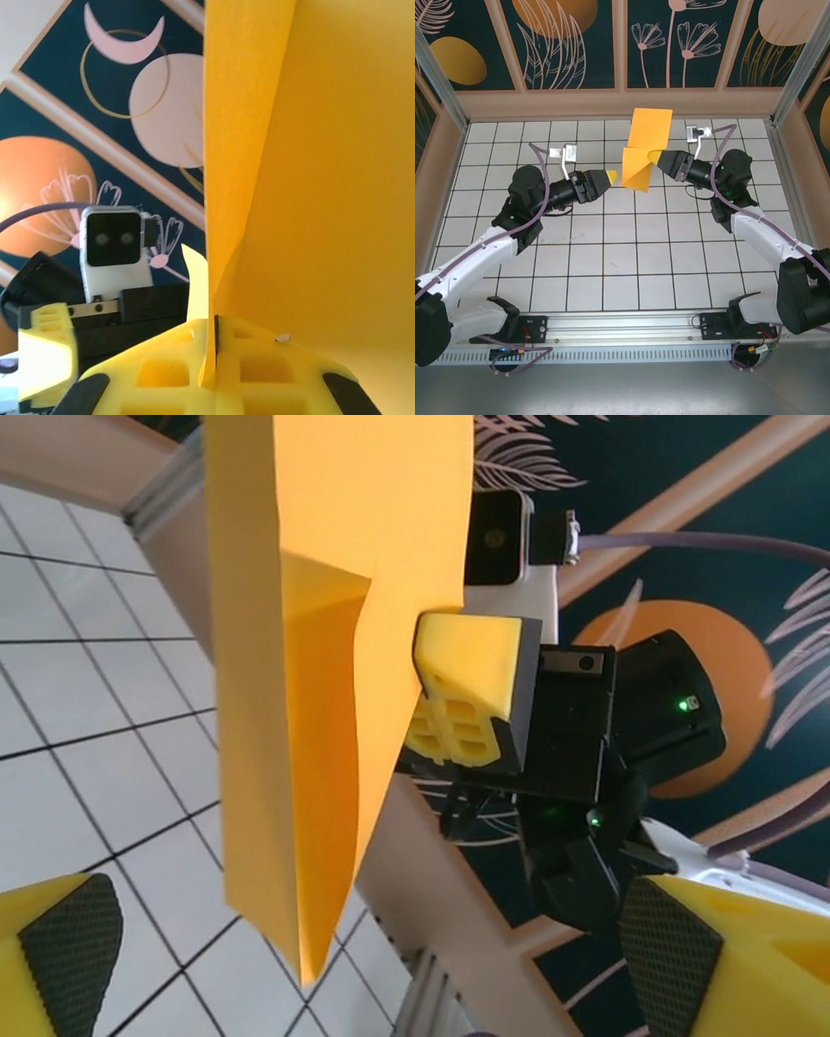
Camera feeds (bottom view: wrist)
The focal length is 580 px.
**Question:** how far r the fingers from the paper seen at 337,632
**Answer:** approx 6.0 centimeters

